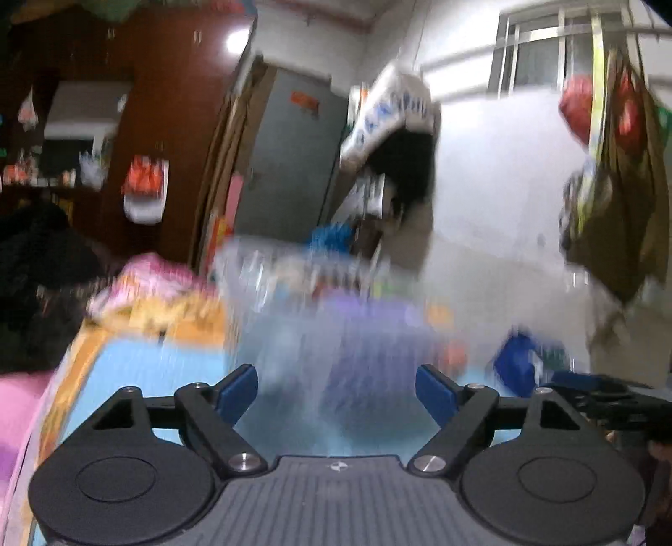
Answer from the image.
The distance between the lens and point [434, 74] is 141 centimetres.
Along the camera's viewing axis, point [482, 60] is 106 centimetres out.
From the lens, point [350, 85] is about 261 centimetres away.
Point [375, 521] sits 4 centimetres from the camera.
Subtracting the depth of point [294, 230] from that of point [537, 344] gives -204 centimetres.
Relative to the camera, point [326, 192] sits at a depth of 280 centimetres.
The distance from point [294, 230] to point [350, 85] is 161 centimetres.
